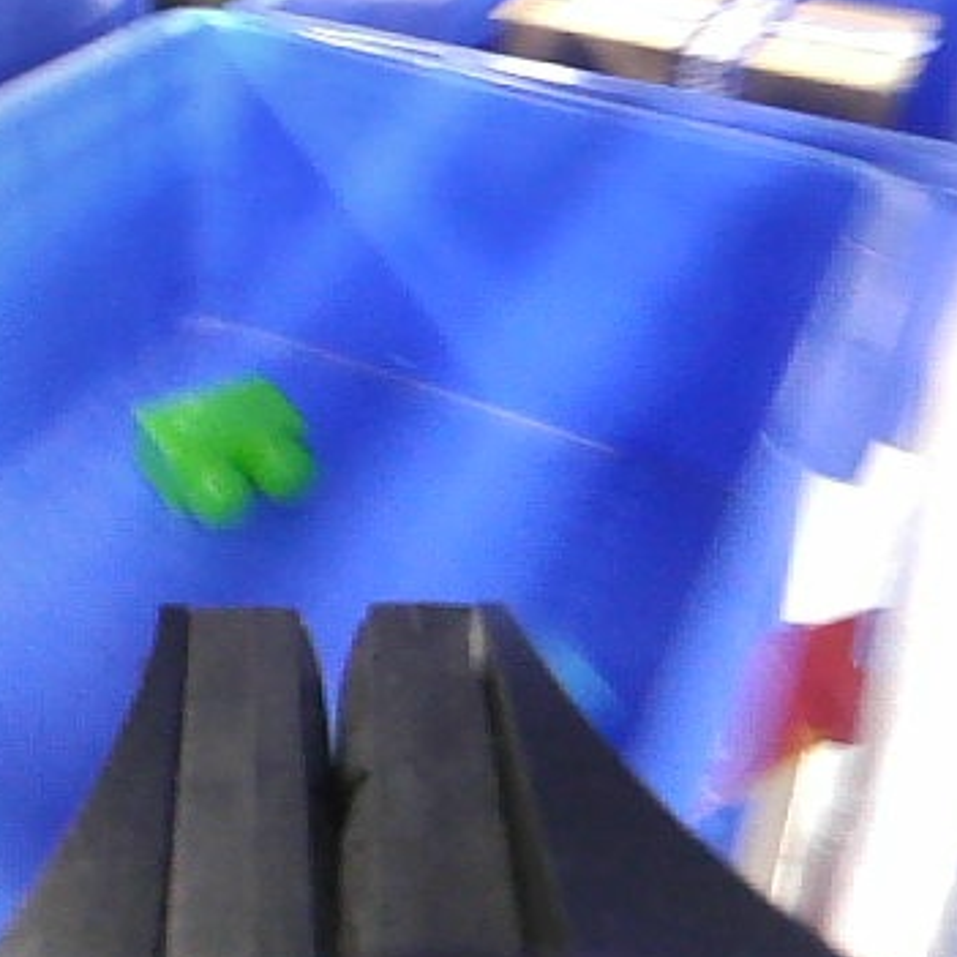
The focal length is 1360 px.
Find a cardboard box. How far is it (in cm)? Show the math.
Location: (816, 55)
Opposite edges: (505, 1), (919, 71)
Size in the image = √((919 − 505)² + (71 − 1)²) = 420 px
Real size ≈ 27.6 cm
Depth = focal length × real size ÷ size in the image = 1360 × 27.6 ÷ 420 = 89.4 cm
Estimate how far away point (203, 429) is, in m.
0.57
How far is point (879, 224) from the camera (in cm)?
50.2
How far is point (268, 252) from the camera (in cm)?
66.7
